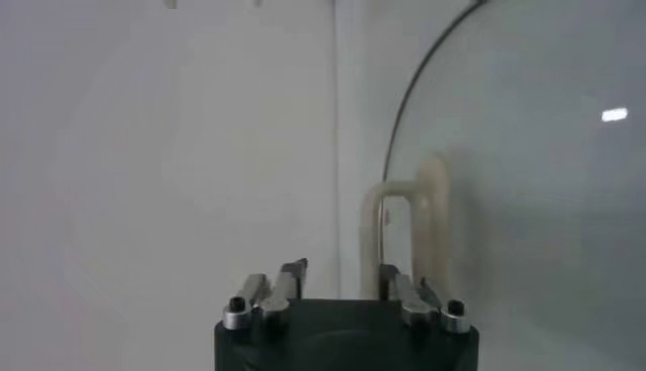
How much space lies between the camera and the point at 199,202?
20.14 inches

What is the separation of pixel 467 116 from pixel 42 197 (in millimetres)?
567

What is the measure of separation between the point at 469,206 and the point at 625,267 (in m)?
0.09

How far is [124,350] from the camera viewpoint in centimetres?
50.0

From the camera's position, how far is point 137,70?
49.5 centimetres

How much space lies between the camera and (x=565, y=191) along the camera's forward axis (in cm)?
14.1

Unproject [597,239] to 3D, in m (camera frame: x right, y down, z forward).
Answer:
(0.107, 0.019, 0.129)

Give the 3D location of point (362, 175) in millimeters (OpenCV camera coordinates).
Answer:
(49, -19, 412)

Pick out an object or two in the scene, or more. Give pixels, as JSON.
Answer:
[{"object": "cream handle", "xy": [407, 224]}]

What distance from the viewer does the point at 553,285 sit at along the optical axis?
149mm

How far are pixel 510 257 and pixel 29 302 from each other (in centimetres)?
61.7

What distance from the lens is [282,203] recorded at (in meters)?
0.53

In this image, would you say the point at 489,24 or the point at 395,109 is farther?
the point at 395,109

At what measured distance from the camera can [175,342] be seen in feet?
1.68

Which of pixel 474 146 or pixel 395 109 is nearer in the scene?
pixel 474 146

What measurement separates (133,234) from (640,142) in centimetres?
55.6

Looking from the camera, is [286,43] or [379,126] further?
[286,43]

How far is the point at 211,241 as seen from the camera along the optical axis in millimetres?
515
